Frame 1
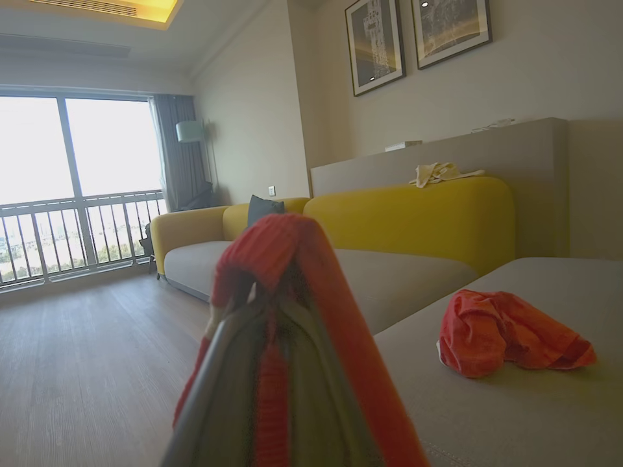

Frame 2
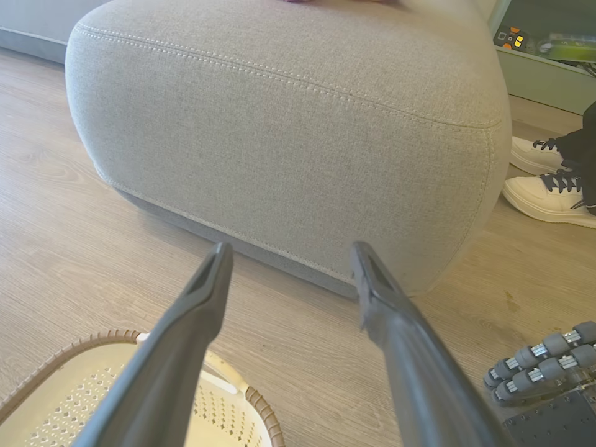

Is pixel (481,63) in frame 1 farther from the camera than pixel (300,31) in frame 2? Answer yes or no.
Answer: Yes
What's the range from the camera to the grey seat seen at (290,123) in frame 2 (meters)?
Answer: 0.30 meters
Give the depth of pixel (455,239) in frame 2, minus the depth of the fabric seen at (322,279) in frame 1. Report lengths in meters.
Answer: 0.24 meters
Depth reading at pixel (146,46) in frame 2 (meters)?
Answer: 0.33 meters
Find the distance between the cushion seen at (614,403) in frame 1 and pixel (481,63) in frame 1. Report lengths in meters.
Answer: 1.78 meters
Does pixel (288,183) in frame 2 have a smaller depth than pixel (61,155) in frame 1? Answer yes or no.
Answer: Yes
